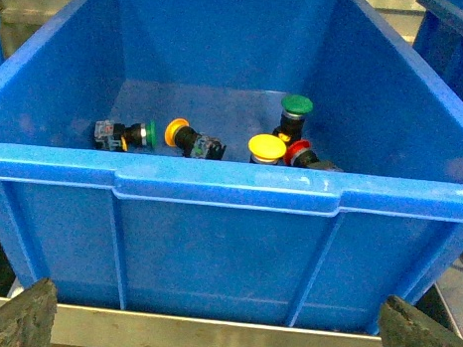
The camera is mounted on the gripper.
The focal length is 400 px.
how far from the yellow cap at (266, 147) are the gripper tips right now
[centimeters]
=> 39.6
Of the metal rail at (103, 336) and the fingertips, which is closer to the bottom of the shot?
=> The metal rail at (103, 336)
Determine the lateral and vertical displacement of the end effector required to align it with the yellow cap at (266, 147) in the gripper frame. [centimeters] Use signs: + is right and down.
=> [9.3, 10.3]
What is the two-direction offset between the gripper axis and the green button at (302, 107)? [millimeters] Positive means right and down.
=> [144, 68]
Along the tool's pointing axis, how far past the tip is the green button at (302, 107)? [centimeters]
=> 41.9
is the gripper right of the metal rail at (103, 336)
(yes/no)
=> Yes
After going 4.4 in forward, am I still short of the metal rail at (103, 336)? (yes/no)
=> Yes
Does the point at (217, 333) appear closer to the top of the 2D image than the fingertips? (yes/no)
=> No
